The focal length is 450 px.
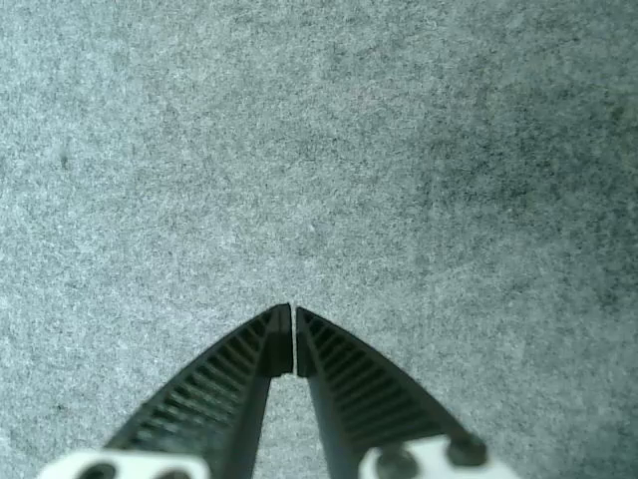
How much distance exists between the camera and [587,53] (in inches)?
8.19

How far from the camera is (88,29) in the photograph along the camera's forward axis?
0.271 metres

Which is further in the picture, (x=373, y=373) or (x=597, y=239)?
(x=597, y=239)

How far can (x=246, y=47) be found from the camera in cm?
24.8

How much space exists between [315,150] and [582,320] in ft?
0.512

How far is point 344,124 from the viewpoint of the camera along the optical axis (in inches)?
9.33

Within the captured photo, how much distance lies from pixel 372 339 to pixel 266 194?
0.098 meters

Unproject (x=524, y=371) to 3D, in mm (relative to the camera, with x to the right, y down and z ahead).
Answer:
(102, 64, 222)

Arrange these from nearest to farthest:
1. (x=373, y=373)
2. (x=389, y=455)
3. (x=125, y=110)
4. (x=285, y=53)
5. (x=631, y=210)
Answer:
(x=389, y=455) → (x=373, y=373) → (x=631, y=210) → (x=285, y=53) → (x=125, y=110)

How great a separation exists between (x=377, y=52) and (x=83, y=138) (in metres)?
0.183

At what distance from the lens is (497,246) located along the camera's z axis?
22.2cm

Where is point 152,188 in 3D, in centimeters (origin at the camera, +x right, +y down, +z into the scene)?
(-9.8, -3.1, 26.7)

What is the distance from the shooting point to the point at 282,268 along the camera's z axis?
0.820 ft

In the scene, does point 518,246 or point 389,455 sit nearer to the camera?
point 389,455

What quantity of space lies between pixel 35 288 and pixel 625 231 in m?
0.337

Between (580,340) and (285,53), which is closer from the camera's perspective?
(580,340)

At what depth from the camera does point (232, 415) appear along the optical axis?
88 millimetres

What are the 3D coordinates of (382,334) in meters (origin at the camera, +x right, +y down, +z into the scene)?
(0.034, 0.050, 0.239)

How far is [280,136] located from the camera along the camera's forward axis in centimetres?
24.6

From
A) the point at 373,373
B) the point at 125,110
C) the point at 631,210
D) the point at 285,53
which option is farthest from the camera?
the point at 125,110

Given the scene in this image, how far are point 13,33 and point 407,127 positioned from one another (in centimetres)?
25.6

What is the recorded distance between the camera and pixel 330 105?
0.781 feet

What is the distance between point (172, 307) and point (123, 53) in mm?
153
